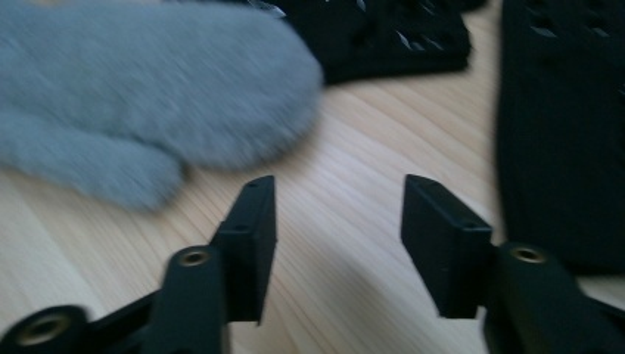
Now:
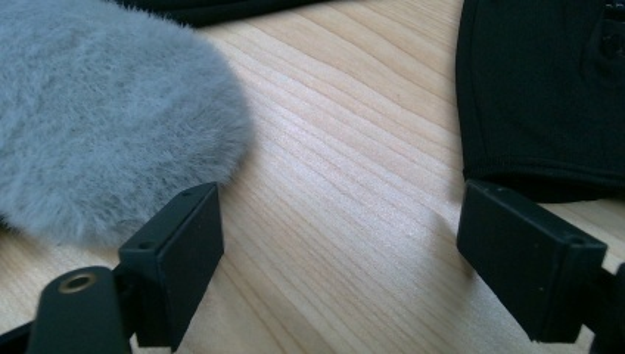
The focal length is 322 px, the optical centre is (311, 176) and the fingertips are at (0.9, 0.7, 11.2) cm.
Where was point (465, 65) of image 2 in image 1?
[505, 152]
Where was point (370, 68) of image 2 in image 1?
[420, 149]
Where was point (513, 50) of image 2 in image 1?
[547, 142]
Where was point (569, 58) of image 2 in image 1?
[594, 151]
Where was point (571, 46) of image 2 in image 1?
[594, 140]
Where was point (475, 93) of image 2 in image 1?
[515, 181]
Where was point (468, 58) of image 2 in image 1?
[507, 147]
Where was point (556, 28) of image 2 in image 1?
[581, 123]
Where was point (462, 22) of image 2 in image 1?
[500, 109]
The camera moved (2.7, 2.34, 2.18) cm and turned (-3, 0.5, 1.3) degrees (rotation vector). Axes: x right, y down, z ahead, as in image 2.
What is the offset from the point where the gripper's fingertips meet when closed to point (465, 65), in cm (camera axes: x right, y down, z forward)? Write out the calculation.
Same point in image 1: (505, 152)
Lens distortion: small
Corrected for the turn = (505, 152) rotated by (3, -0.5, -1.3) degrees = (501, 131)
Parallax in y = 131 - 65 = 66 px
Pixels from centre = 131 - 176 = -45 px
Depth = (focal length * move down - pixels from centre * move ahead) / parallax = (322 * 2.34 - (-45) * 2.18) / 66 = (753.48 - (-98.1)) / 66 = 851.58 / 66 = 12.9 cm
Right of the camera = (x - centre x) * depth / focal length = (465 - 311) * 12.9 / 322 = 6.2 cm
Down from the camera = (y - centre y) * depth / focal length = (65 - 176) * 12.9 / 322 = -4.4 cm
Offset = (right, down, depth) - fingertips = (6.2, -4.4, 12.9) - (0.9, 0.7, 11.2) = (5.3, -5.1, 1.7) cm
If I closed now, would that point be between the fingertips? no
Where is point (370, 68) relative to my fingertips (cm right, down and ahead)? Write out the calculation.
Same point in image 1: (420, 149)
Lens distortion: small
Corrected for the turn = (420, 149) rotated by (3, -0.5, -1.3) degrees = (417, 130)
Parallax in y = 130 - 68 = 62 px
Pixels from centre = 130 - 176 = -46 px
Depth = (focal length * move down - pixels from centre * move ahead) / parallax = (322 * 2.34 - (-46) * 2.18) / 62 = (753.48 - (-100.28)) / 62 = 853.76 / 62 = 13.8 cm
Right of the camera = (x - centre x) * depth / focal length = (370 - 311) * 13.8 / 322 = 2.5 cm
Down from the camera = (y - centre y) * depth / focal length = (68 - 176) * 13.8 / 322 = -4.6 cm
Offset = (right, down, depth) - fingertips = (2.5, -4.6, 13.8) - (0.9, 0.7, 11.2) = (1.6, -5.3, 2.6) cm
If I closed now, would that point be between the fingertips? no
